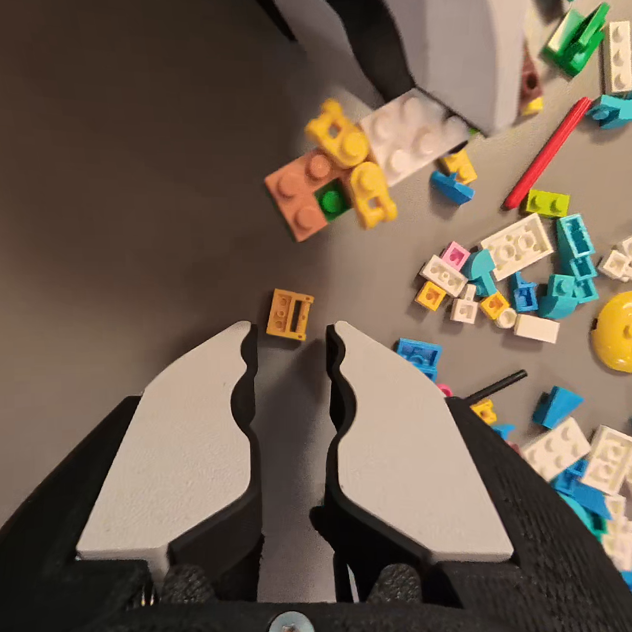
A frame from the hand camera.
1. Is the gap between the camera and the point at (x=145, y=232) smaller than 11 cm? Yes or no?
No
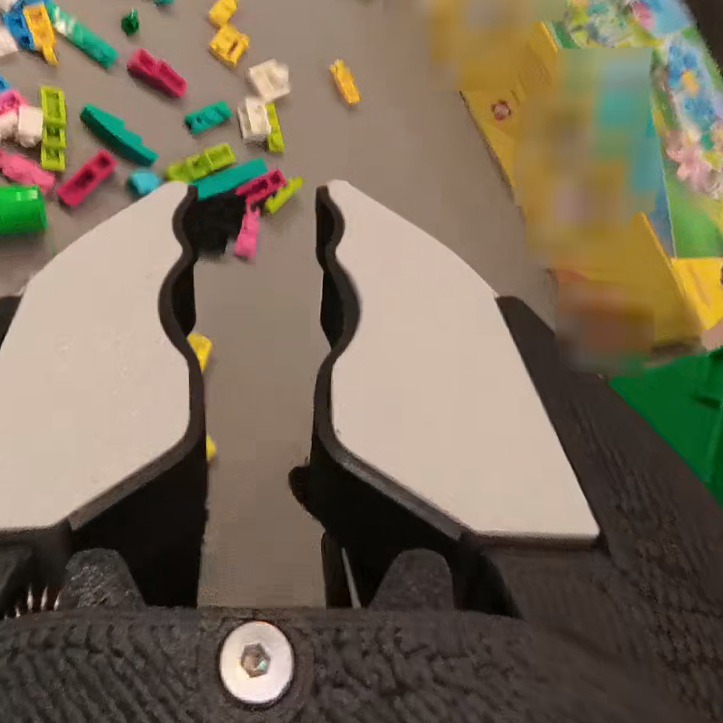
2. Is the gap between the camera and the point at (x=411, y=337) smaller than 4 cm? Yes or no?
No
